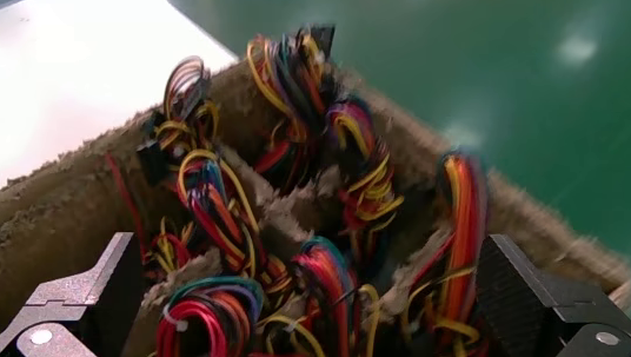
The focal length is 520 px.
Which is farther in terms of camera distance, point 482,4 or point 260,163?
point 482,4

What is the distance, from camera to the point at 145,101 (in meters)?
0.713

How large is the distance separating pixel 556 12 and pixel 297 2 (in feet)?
3.167

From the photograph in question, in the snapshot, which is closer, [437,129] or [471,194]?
[471,194]

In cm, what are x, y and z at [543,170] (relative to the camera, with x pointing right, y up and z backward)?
(65.4, 2.0, -154.2)

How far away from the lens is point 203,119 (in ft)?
1.040

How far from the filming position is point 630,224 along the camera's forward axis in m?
1.425

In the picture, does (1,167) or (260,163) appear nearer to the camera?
(260,163)

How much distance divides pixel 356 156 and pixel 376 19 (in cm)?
181.4

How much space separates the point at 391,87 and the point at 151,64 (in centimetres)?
112.7

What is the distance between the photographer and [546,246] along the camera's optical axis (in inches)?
10.75

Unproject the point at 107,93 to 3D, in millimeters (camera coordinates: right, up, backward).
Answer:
(-298, 121, -722)

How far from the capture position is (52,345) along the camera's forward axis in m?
0.089

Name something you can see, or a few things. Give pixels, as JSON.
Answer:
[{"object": "wire bundles", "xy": [325, 295]}]

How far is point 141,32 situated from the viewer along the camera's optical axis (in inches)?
31.98

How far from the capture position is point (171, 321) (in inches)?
9.67

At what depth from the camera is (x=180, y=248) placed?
0.973 ft

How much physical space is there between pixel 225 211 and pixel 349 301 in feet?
0.236
